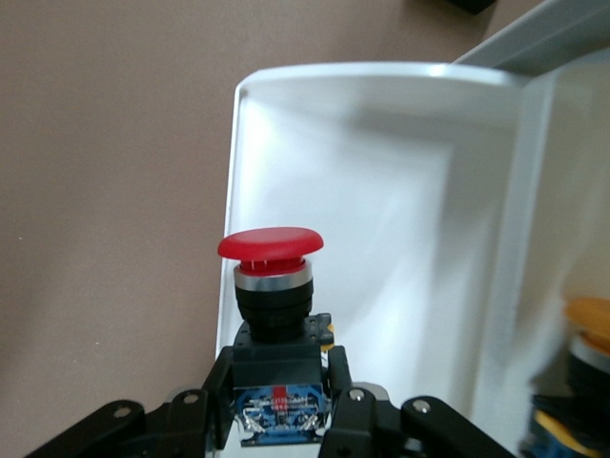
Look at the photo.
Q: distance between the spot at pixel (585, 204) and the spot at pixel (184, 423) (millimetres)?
Approx. 157 millimetres.
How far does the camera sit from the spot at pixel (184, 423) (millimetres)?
Approx. 102 millimetres.
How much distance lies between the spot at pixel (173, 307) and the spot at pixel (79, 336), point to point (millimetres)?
Approx. 86 millimetres.
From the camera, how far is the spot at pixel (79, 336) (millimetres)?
Approx. 325 millimetres.
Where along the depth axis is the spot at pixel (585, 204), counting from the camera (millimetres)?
Approx. 137 millimetres.
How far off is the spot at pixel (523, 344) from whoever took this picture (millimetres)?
Approx. 149 millimetres.
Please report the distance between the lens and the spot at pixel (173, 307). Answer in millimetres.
Approx. 332 millimetres.
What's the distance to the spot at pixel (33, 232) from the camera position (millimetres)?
Approx. 307 millimetres.
